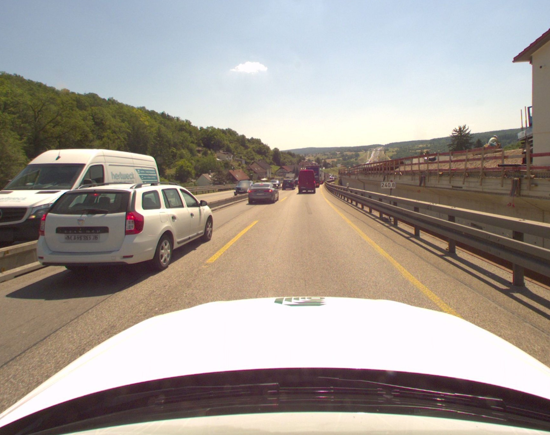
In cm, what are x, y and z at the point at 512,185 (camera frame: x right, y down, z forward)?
(1058, -137, 1305)

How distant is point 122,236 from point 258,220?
8.07 m

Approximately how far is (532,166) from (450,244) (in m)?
8.99

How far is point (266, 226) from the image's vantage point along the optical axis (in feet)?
34.5

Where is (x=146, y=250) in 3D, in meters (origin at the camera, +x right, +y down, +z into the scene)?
(-2.03, 0.49, 5.19)

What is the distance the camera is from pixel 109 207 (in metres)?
4.59

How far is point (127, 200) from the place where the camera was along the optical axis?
4.87 metres

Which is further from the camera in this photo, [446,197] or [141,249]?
[446,197]

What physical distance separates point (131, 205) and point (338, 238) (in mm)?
5145

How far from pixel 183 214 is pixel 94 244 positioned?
7.22 feet

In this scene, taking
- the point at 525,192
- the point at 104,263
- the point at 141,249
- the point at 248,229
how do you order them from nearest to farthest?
the point at 104,263, the point at 141,249, the point at 248,229, the point at 525,192

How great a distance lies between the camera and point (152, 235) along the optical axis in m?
5.21

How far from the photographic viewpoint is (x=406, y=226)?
1055 centimetres

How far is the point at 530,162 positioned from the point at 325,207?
9.71m

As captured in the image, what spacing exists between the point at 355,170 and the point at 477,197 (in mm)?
37425

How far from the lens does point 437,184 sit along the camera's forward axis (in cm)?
2060

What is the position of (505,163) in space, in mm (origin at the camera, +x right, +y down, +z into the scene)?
(10504, -2377, 13260)

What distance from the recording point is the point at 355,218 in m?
12.2

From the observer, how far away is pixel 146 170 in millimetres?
11826

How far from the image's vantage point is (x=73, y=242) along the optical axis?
450 cm

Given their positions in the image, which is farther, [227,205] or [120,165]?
[227,205]

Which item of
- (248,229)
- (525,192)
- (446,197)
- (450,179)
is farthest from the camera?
(446,197)

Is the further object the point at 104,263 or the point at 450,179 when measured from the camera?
the point at 450,179
